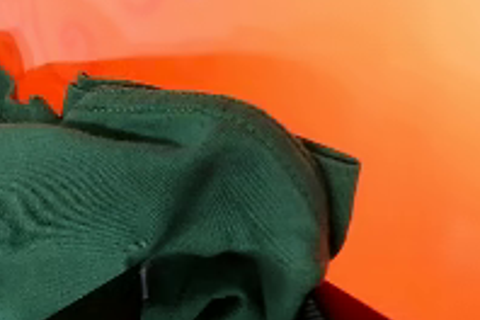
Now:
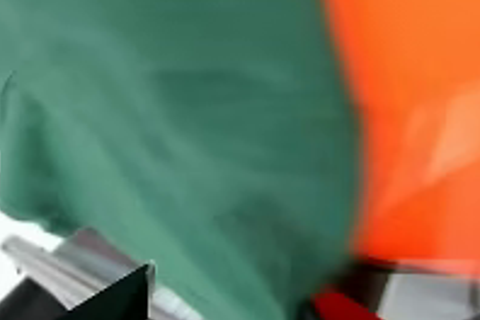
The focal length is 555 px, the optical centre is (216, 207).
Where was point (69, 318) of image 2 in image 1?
on the gripper
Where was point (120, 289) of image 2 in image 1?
on the gripper
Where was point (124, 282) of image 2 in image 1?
on the gripper
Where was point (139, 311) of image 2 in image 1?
on the gripper
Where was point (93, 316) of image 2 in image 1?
on the gripper
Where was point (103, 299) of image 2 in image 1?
on the gripper
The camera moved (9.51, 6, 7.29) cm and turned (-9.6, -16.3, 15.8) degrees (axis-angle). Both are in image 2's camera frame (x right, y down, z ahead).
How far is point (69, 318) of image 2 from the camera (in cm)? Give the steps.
Match in image 1: it moves with the camera, so can't triangulate
Depth by eye ≈ 12.7 cm
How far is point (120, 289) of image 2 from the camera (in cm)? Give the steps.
Match in image 1: it moves with the camera, so can't triangulate
Depth by eye ≈ 14.7 cm
